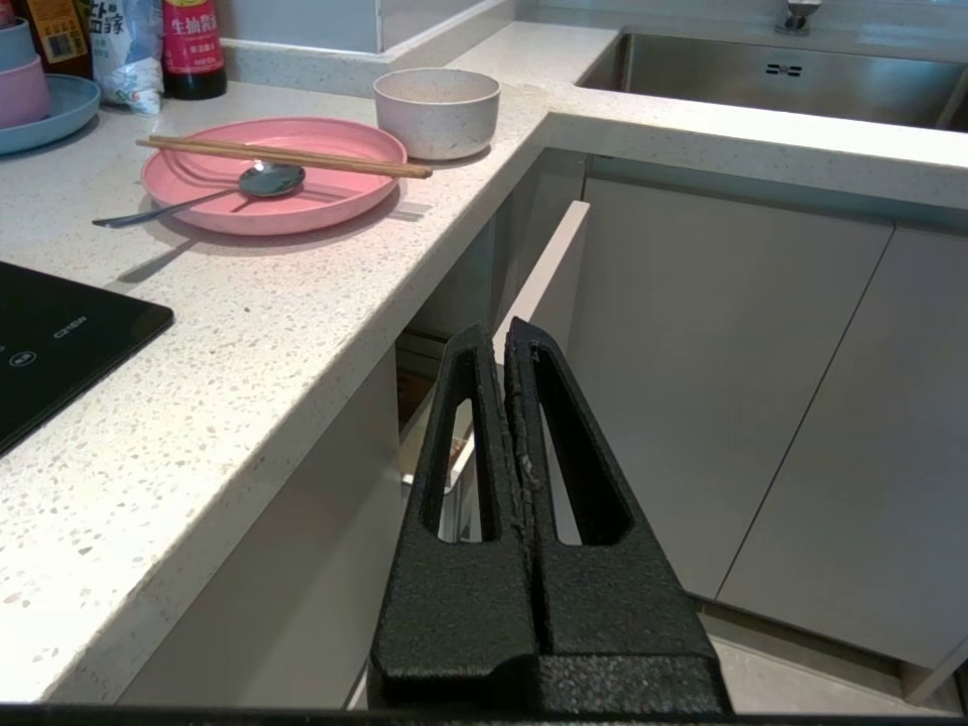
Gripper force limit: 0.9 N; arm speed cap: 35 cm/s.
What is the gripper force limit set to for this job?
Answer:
The gripper force limit is 0.9 N.
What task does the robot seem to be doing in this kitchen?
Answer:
It seems to be opening or closing a pull-out drawer below the counter.
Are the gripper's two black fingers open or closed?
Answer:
The two fingers are closed together.
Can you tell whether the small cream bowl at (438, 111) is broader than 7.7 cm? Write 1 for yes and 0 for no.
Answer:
1
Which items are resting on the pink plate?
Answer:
Chopsticks and a metal spoon.
